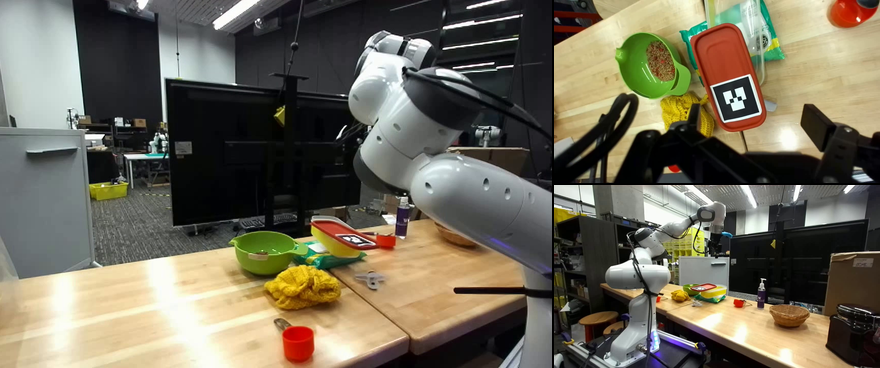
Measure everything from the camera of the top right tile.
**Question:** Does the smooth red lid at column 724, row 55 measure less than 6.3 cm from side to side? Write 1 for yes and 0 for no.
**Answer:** 0

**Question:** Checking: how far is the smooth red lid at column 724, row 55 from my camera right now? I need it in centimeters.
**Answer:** 40.2

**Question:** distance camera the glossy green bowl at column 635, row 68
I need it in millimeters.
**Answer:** 585

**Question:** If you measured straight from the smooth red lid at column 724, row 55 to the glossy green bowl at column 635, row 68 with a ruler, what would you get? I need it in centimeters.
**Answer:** 32.7

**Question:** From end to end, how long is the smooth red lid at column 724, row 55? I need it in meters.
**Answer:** 0.235

